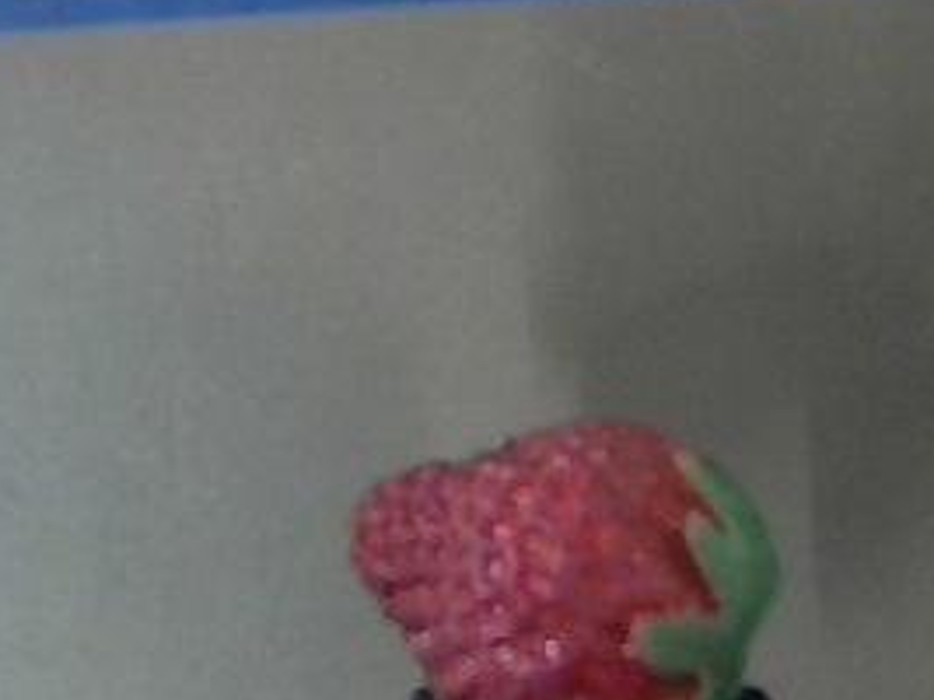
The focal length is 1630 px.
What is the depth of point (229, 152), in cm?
17.6
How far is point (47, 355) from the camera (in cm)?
17.9
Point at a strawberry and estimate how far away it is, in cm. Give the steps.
Location: (575, 579)
Opposite edges: (435, 691), (748, 498)
Span in the image = √((748 − 435)² + (691 − 498)²) = 368 px
True span ≈ 3.3 cm
Depth = focal length × true span ÷ span in the image = 1630 × 3.3 ÷ 368 = 14.6 cm
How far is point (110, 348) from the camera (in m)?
0.18
